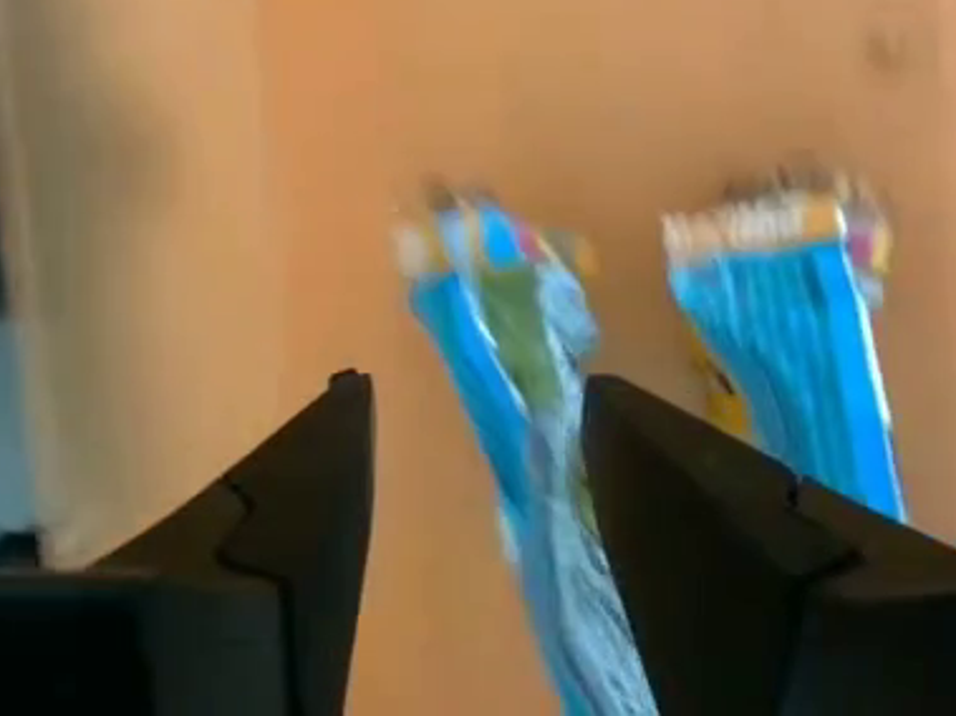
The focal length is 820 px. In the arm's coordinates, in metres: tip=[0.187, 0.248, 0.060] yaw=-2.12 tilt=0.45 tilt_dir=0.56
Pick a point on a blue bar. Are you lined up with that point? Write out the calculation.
Blue bar: pixel (515, 399)
Where the gripper would land: (533, 357)
Error right in the image: about -0.003 m
Error up in the image: about -0.007 m
Image right, in the arm's axes = (cos(yaw), sin(yaw)) = (cos(-2.12), sin(-2.12)) = (-0.522, -0.853)
Image up, in the arm's axes = (-sin(yaw), cos(yaw)) = (0.853, -0.522)
Move = error right * image right + error up * image up = -0.003 * (-0.522, -0.853) + (-0.007) * (0.853, -0.522) = (-0.004, 0.006) m
Target = tip + move = (0.187, 0.248) + (-0.004, 0.006) = (0.183, 0.254) m
Length of the move = sqrt((-0.004)^2 + 0.006^2) = 0.007 m
Lined up (within 0.02 m)? 0.007 < 0.02, so yes
